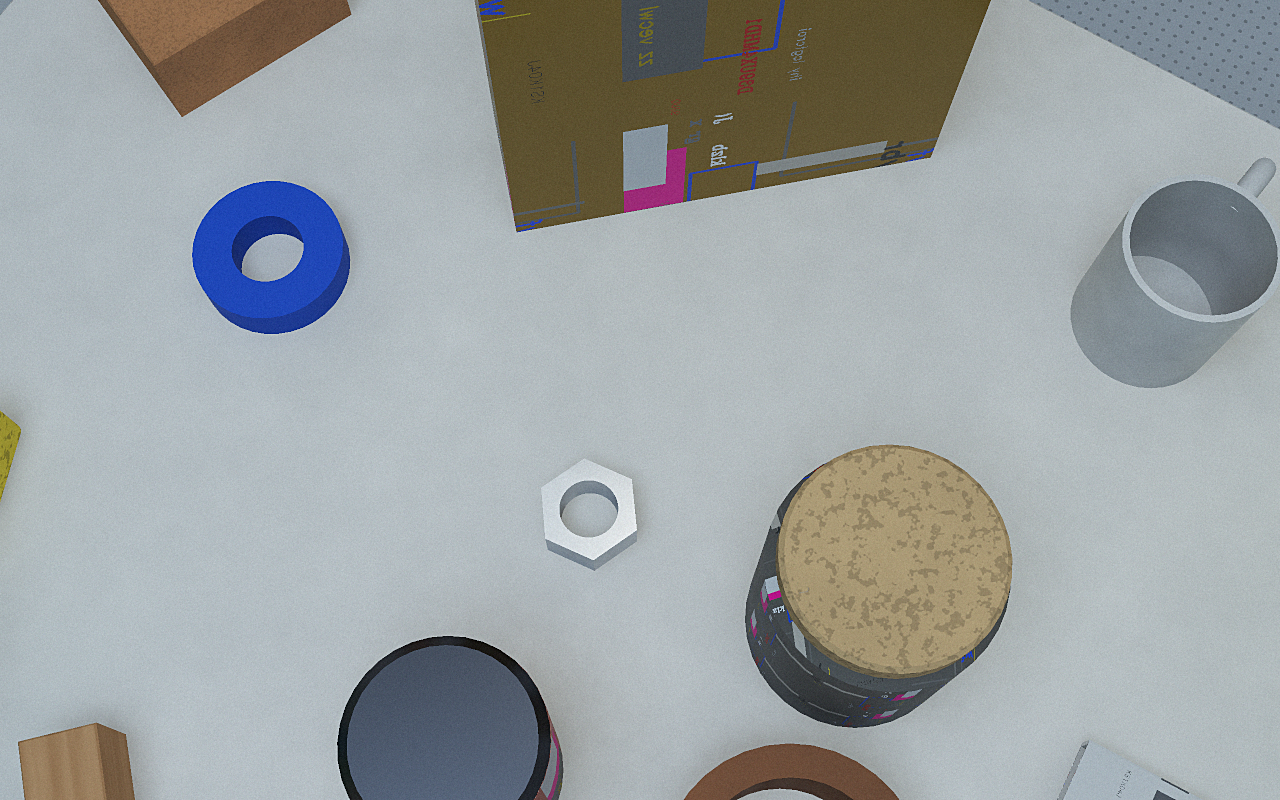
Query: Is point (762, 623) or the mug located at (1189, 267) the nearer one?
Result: Point (762, 623).
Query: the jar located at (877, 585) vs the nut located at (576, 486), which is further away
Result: The nut.
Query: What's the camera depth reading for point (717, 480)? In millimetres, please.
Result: 682 millimetres.
